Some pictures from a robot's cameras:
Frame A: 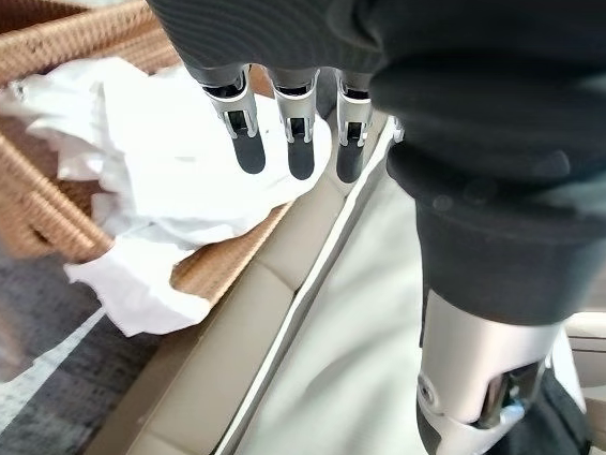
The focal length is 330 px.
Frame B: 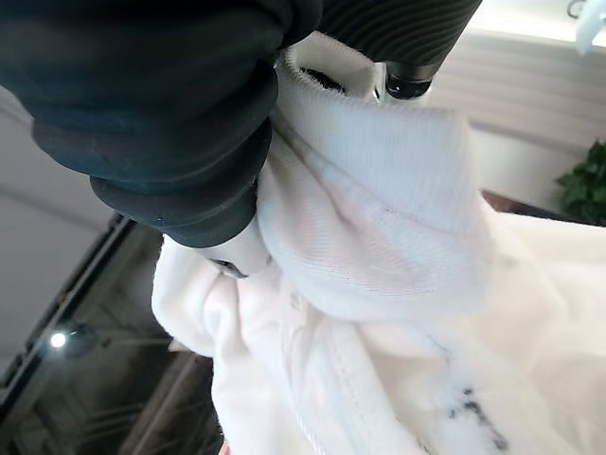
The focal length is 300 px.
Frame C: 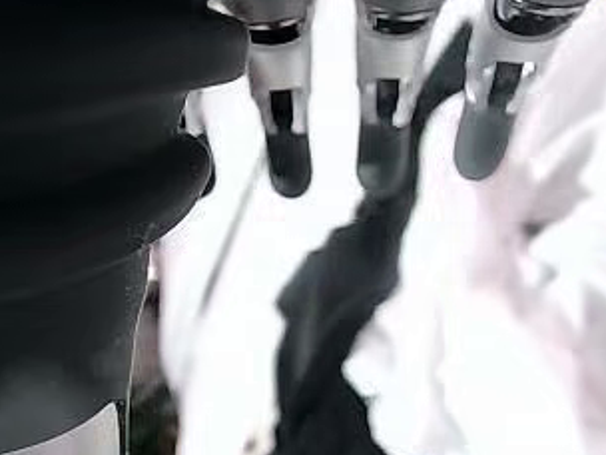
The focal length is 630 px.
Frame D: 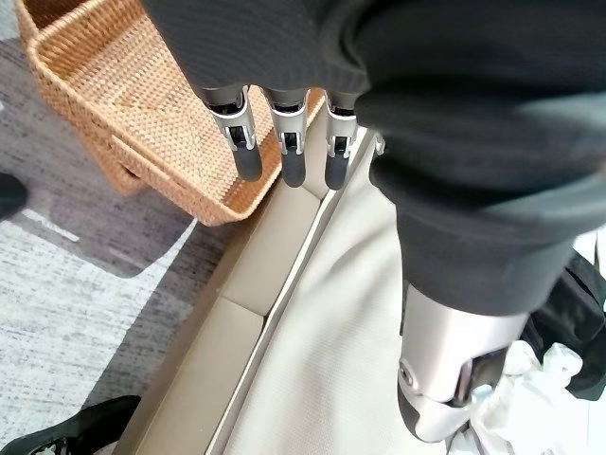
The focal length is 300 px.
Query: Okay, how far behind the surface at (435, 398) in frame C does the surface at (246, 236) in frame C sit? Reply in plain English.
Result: The surface at (246, 236) in frame C is farther from the camera than the surface at (435, 398) in frame C by 21.9 inches.
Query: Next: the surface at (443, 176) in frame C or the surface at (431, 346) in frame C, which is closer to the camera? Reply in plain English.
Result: Between the surface at (431, 346) in frame C and the surface at (443, 176) in frame C, the nearer to the camera turns out to be the surface at (431, 346) in frame C.
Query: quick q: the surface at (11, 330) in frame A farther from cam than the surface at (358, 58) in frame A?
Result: yes
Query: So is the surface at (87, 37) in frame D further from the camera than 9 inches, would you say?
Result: yes
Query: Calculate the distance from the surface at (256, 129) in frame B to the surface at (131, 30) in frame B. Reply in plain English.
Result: The 3D distance between the surface at (256, 129) in frame B and the surface at (131, 30) in frame B comes to 1.2 inches.
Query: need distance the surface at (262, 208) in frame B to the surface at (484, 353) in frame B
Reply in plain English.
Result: The estimated distance from the surface at (484, 353) in frame B to the surface at (262, 208) in frame B is 3.0 inches.
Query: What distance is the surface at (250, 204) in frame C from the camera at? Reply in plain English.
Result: In camera coordinates, the surface at (250, 204) in frame C has a depth of 35.0 inches.
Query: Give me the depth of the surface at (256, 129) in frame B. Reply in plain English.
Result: From where the picture was taken, the surface at (256, 129) in frame B is about 2.6 inches away.
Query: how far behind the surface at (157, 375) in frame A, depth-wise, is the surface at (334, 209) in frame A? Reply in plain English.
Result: The difference in camera distance, the surface at (334, 209) in frame A minus the surface at (157, 375) in frame A, is 7.6 inches.
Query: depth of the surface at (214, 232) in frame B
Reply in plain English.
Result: From where the picture was taken, the surface at (214, 232) in frame B is about 2.7 inches away.
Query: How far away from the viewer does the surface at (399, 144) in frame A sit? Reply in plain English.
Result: The surface at (399, 144) in frame A appears at a camera distance of 2.4 inches.
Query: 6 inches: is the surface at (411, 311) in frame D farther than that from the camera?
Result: no
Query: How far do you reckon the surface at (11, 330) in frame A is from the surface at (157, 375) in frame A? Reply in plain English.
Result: The distance separating the surface at (11, 330) in frame A and the surface at (157, 375) in frame A is roughly 8.2 inches.
